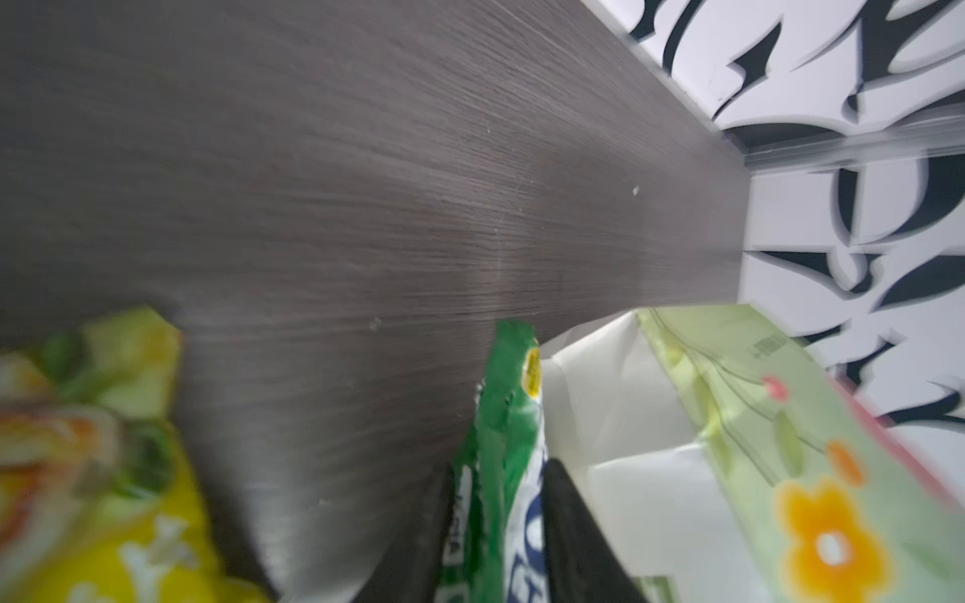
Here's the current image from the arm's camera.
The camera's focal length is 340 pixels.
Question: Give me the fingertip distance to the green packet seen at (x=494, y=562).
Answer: Roughly 2.3 cm.

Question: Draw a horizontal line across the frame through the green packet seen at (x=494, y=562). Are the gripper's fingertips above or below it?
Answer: Above.

